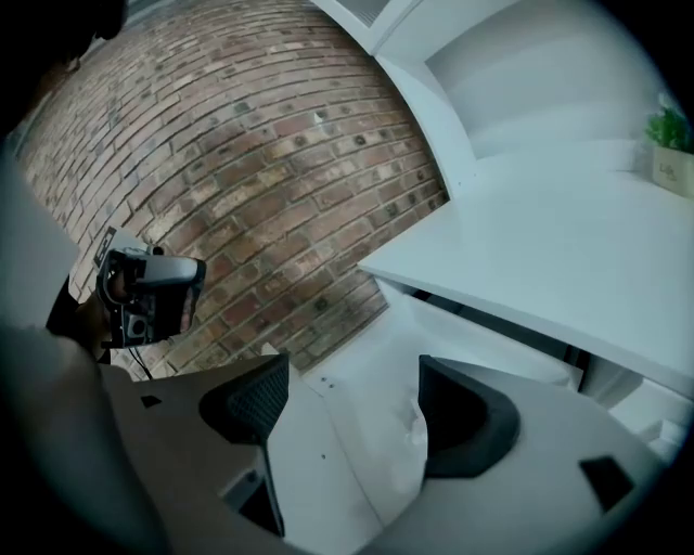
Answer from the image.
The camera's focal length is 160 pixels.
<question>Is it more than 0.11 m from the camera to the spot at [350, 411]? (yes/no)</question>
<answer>Yes.</answer>
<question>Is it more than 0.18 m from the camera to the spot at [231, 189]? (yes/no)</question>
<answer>Yes.</answer>
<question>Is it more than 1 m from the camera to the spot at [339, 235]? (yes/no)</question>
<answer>No.</answer>
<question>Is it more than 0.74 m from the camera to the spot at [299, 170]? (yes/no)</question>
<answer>No.</answer>
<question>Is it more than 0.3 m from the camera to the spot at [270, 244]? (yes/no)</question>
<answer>Yes.</answer>
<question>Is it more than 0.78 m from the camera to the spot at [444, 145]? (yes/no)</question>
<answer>No.</answer>
